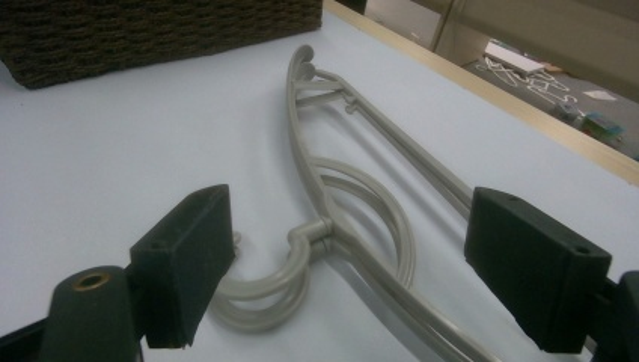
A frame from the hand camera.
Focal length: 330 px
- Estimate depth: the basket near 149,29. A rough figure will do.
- 35 centimetres
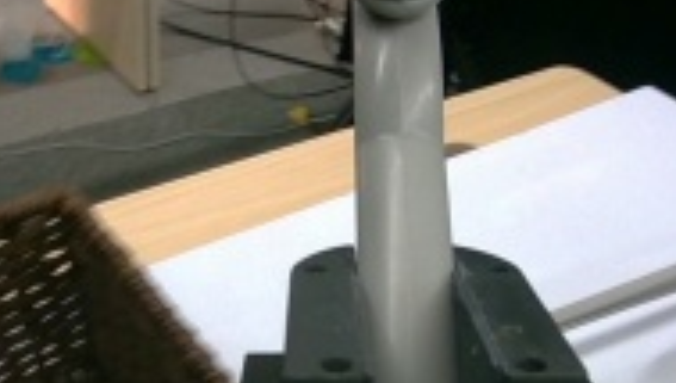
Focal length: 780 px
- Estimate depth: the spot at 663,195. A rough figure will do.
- 64 centimetres
